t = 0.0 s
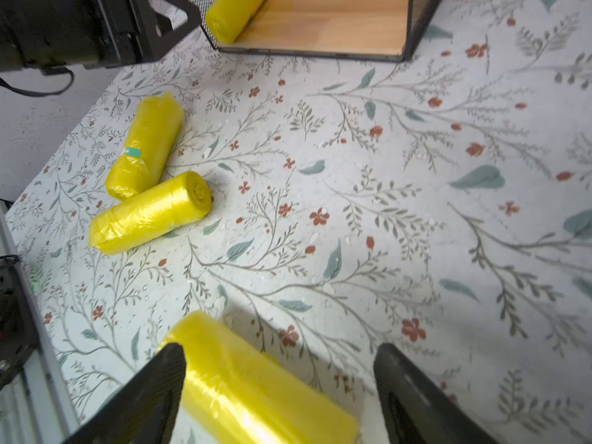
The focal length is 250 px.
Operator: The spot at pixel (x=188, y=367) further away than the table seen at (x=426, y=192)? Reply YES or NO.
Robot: NO
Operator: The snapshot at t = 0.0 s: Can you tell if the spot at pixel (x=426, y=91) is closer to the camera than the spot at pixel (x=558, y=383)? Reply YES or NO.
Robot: NO
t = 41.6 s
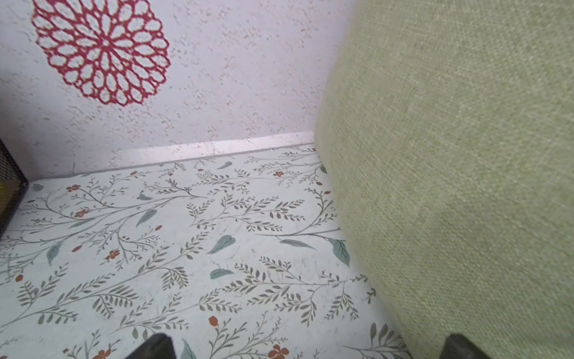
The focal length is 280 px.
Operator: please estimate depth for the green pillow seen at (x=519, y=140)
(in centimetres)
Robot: roughly 11.6 centimeters
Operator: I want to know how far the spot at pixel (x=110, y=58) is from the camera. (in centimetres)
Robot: roughly 45.1 centimeters
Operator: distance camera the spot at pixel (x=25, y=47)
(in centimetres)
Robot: roughly 43.2 centimeters
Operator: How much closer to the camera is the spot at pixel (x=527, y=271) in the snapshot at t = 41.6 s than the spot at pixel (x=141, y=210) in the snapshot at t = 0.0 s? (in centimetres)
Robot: 12.8 centimeters
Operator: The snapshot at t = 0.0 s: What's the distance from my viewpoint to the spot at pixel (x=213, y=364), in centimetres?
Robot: roughly 15.7 centimeters
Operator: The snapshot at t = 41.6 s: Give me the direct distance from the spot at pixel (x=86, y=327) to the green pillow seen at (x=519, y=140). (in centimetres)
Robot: roughly 33.4 centimeters
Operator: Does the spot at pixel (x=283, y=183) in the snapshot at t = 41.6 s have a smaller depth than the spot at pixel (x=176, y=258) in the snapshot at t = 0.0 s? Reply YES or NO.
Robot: NO
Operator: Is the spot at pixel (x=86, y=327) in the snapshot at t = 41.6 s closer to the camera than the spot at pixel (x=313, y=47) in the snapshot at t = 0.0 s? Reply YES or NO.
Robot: YES
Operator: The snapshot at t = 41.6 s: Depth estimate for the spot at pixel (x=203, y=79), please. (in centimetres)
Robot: roughly 48.3 centimeters
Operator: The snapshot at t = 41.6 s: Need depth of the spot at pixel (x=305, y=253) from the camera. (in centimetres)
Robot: roughly 29.9 centimeters
